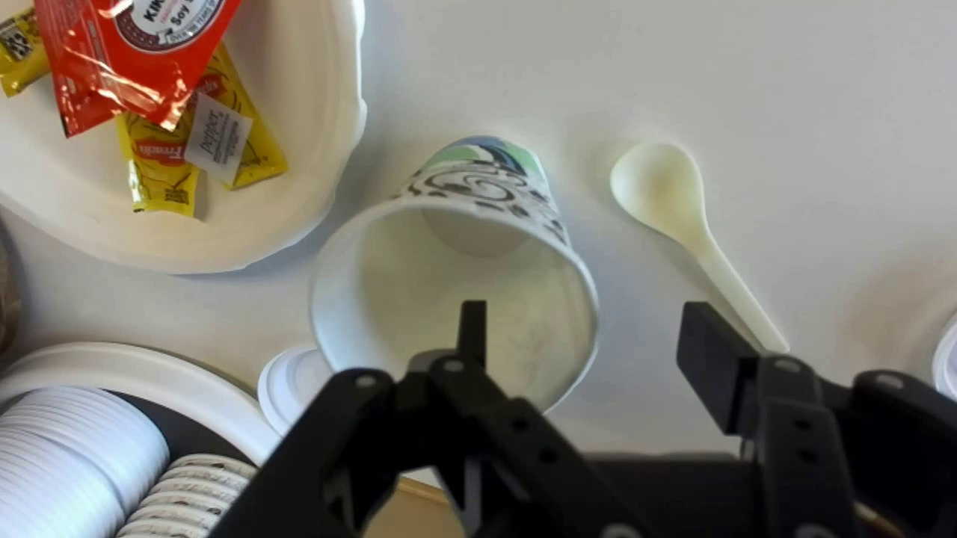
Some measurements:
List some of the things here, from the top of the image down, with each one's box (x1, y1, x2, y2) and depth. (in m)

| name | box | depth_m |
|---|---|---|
| white paper plate | [0, 0, 366, 273] | 0.236 |
| red soy sauce packet | [35, 0, 240, 137] | 0.207 |
| yellow mustard packet | [0, 7, 50, 96] | 0.239 |
| yellow mustard packet | [195, 43, 288, 190] | 0.258 |
| yellow mustard packet | [116, 111, 200, 217] | 0.268 |
| white plastic spoon | [611, 142, 790, 353] | 0.246 |
| white paper plate | [0, 343, 280, 466] | 0.314 |
| white plastic lid | [257, 347, 332, 435] | 0.327 |

